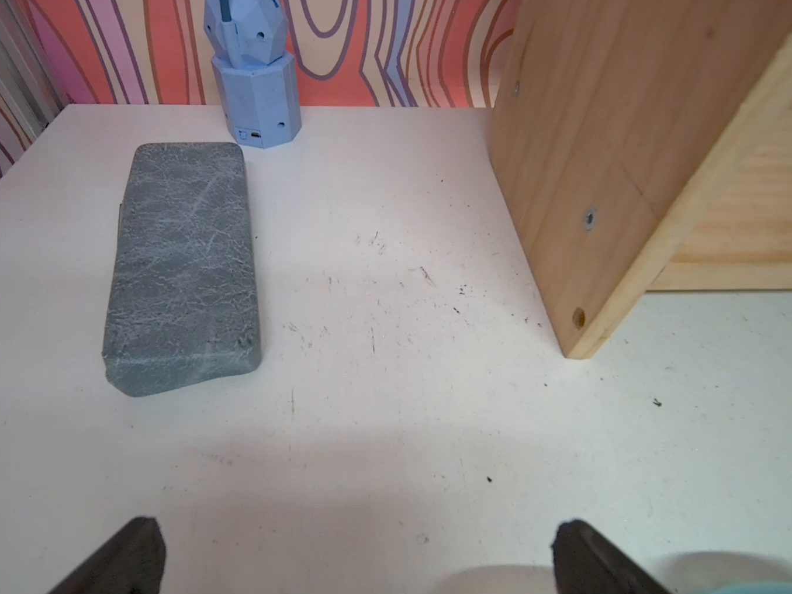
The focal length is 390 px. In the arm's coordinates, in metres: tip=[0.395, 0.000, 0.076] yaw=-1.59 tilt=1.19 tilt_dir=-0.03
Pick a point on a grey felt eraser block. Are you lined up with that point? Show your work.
Grey felt eraser block: pixel (180, 324)
Spot straight below the gripper: (365, 591)
Offset right in the image ≈ -0.084 m
Offset up in the image ≈ 0.090 m
Image right, in the arm's axes = (cos(yaw), sin(yaw)) = (cos(-1.59), sin(-1.59)) = (-0.019, -1.000)
Image up, in the arm's axes = (-sin(yaw), cos(yaw)) = (1.000, -0.019)
Move = offset right × image right + offset up × image up = -0.084 × (-0.019, -1.000) + 0.090 × (1.000, -0.019) = (0.092, 0.082) m
Goal = tip + move = (0.395, 0.000) + (0.092, 0.082) = (0.487, 0.082) m
Distance to move = √(0.092² + 0.082²) = 0.123 m
Lined up (within 0.02 m)? 0.123 ≥ 0.02, so no
